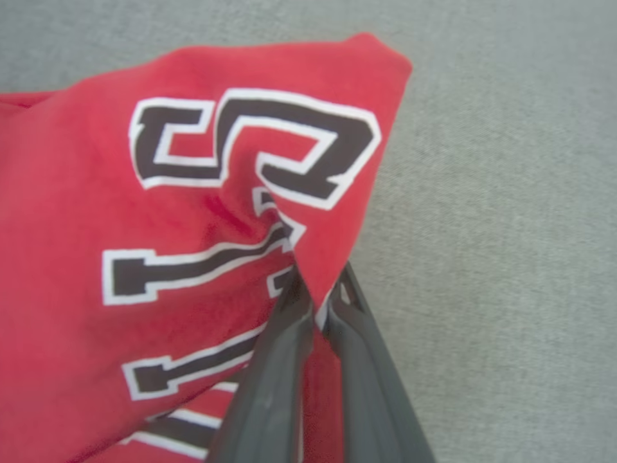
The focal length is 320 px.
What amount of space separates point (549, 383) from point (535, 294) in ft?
0.134

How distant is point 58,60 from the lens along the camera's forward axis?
0.128 meters

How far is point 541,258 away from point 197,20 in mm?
184

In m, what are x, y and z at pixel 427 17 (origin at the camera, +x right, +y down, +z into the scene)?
(0.059, -0.106, 0.157)

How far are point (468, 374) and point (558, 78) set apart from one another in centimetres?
16.5

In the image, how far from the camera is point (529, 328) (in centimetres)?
13.1

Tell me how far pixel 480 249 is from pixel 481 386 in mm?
59

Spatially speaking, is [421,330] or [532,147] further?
[532,147]

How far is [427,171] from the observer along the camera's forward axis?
0.138m

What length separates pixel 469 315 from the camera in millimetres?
128

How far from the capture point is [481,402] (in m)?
0.122

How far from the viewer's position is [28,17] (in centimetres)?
13.1

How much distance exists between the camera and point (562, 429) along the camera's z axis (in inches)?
4.93

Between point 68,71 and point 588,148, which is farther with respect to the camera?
point 588,148

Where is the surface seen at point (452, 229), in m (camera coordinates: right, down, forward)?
(0.063, -0.001, 0.134)

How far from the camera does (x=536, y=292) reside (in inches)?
5.29

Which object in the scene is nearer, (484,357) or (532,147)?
(484,357)

